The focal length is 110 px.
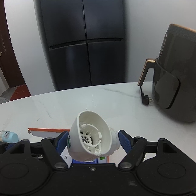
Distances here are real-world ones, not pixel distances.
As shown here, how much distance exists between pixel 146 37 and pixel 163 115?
2.426 ft

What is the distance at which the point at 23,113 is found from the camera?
40.0 centimetres

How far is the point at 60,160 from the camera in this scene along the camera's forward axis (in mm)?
57

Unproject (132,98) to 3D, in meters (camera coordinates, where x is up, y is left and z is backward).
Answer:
(0.000, -0.135, -0.433)

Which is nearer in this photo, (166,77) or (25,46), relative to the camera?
(166,77)

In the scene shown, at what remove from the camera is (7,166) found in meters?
0.040

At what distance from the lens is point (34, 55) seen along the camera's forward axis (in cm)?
99.4

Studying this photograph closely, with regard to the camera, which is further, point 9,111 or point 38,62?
point 38,62

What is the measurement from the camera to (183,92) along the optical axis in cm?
25.6

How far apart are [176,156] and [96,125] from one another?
9.3 cm

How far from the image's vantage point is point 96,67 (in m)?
1.256

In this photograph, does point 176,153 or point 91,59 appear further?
point 91,59

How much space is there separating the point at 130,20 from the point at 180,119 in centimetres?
107.2

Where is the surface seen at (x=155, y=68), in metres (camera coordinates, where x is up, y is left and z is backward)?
(0.106, -0.202, -0.353)

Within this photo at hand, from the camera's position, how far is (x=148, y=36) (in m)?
0.750

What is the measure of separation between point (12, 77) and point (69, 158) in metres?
2.494

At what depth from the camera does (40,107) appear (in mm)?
422
